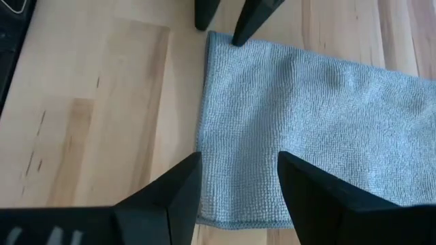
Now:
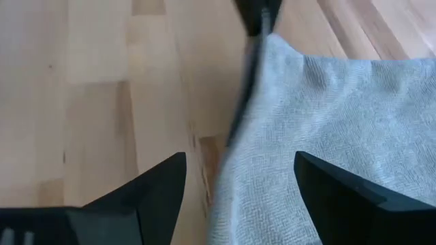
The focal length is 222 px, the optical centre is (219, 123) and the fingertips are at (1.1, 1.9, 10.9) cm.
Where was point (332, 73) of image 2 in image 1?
[351, 75]
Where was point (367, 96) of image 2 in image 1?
[388, 109]
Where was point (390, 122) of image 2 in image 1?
[400, 140]
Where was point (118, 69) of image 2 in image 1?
[163, 14]
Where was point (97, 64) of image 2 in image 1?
[144, 4]
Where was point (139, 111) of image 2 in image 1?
[172, 61]
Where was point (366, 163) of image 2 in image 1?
[362, 169]
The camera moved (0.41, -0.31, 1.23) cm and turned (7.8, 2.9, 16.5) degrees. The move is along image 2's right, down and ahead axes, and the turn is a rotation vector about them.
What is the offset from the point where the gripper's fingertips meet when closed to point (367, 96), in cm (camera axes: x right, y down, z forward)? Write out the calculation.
Match in image 1: (388, 109)
Lens distortion: small
Corrected for the turn = (388, 109) rotated by (-7.8, -2.9, -16.5) degrees = (363, 95)
Parallax in x = 363 - 367 = -4 px, too small to triangulate
Estimated depth ≈ 21.7 cm
Right of the camera ≈ 14.7 cm
Down from the camera ≈ -2.6 cm
From the fingertips = (right, down, depth) - fingertips = (14.7, -2.6, 21.7) - (1.1, 1.9, 10.9) = (13.6, -4.5, 10.8) cm
Would closing now pinch that exact spot? no
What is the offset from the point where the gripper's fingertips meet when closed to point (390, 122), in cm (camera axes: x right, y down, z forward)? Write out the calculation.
Match in image 1: (400, 140)
Lens distortion: small
Corrected for the turn = (400, 140) rotated by (-7.8, -2.9, -16.5) degrees = (384, 120)
Parallax in x = 384 - 390 = -6 px, too small to triangulate
Estimated depth ≈ 20.8 cm
Right of the camera ≈ 16.3 cm
Down from the camera ≈ -0.1 cm
From the fingertips = (right, down, depth) - fingertips = (16.3, -0.1, 20.8) - (1.1, 1.9, 10.9) = (15.2, -2.0, 9.9) cm
Would closing now pinch that exact spot? no
